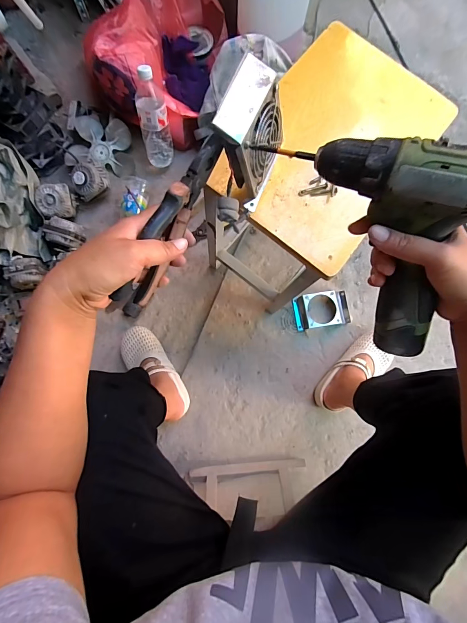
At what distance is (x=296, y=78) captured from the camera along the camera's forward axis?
0.466m

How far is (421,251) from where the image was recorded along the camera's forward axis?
262mm

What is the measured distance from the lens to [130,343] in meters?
0.804

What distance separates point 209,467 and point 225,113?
2.534 ft

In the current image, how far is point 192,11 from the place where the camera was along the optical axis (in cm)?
84.1

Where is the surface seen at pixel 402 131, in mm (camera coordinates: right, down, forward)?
(244, -260, 463)

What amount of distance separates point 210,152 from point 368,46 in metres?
0.362

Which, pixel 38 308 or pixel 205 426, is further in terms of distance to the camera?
pixel 205 426

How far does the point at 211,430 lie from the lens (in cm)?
82.3

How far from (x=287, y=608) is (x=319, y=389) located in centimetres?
60.0

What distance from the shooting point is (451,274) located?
0.846 ft

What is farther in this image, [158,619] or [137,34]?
[137,34]

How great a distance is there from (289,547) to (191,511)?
0.137m

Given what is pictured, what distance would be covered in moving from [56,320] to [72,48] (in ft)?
3.629

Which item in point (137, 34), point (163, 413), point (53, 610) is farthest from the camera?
point (137, 34)

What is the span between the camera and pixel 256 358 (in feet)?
2.799

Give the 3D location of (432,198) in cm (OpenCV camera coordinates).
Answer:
(15.4, -8.7, 24.7)

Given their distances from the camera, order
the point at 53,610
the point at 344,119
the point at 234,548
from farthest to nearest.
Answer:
1. the point at 344,119
2. the point at 234,548
3. the point at 53,610

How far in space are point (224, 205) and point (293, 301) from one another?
1.745 feet

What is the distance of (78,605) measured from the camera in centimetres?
21.4

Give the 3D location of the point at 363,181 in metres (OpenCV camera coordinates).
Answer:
(0.108, -0.108, 0.266)

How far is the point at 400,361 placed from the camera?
2.815ft

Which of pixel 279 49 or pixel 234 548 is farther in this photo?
pixel 279 49
